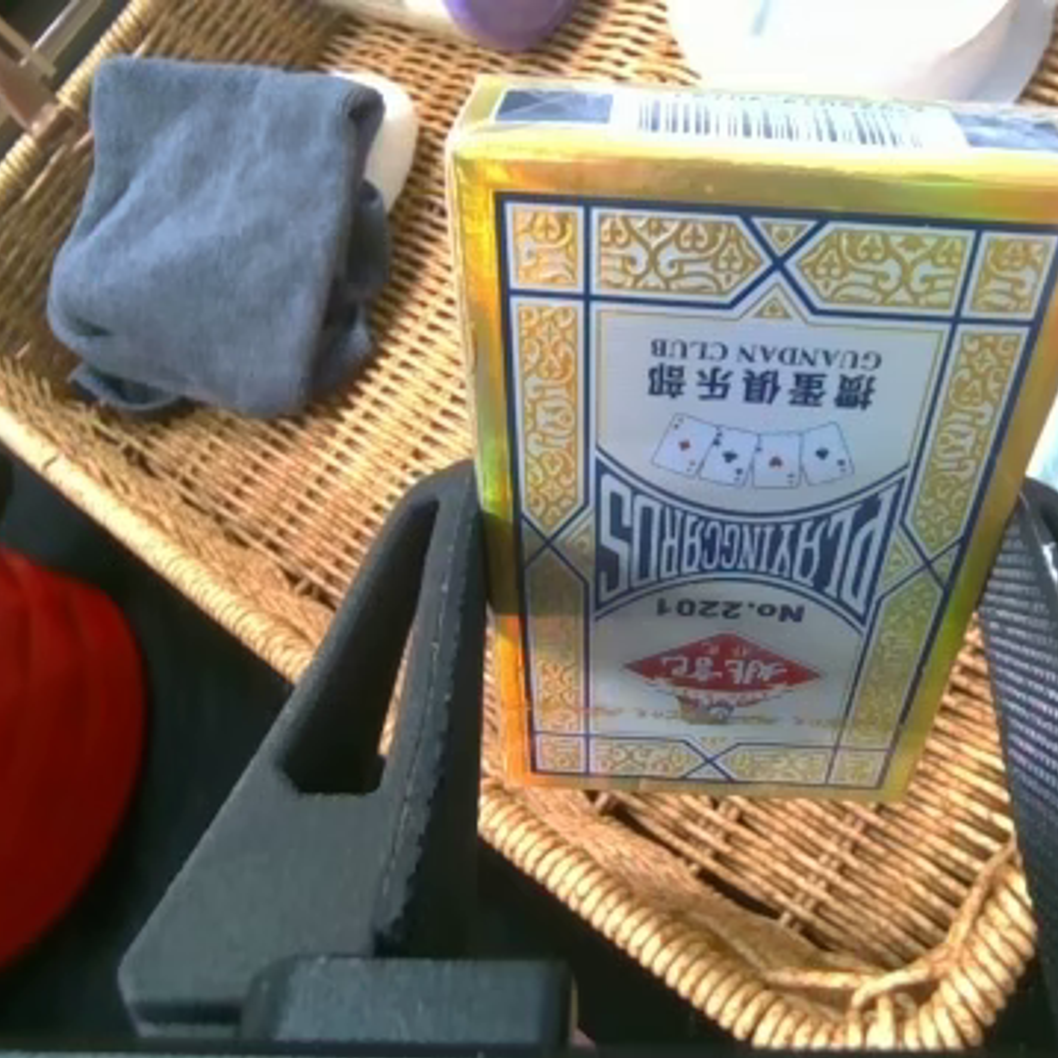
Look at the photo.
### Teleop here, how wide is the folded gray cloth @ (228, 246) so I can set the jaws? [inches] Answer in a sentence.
Width-wise, the folded gray cloth @ (228, 246) comes in at 4.0 inches.

